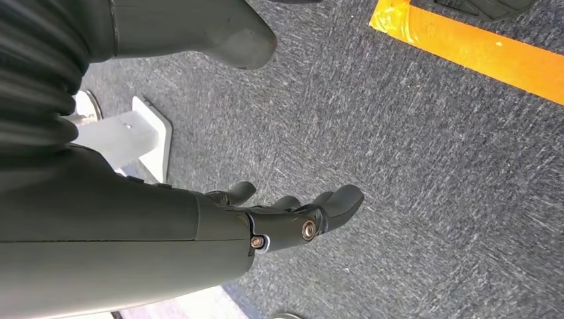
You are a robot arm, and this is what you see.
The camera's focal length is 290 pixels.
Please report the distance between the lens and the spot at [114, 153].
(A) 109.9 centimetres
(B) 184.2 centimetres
(A) 109.9 centimetres
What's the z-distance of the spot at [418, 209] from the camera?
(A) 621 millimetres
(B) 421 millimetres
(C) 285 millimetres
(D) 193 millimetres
(A) 621 millimetres
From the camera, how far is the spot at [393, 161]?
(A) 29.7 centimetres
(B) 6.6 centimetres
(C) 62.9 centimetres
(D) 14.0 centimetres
(C) 62.9 centimetres
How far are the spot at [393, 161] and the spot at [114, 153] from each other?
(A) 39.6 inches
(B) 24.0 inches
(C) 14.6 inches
(A) 39.6 inches
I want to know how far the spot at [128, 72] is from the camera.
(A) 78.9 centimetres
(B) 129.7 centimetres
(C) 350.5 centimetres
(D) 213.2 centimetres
(B) 129.7 centimetres
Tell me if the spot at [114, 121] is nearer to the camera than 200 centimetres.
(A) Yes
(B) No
(A) Yes
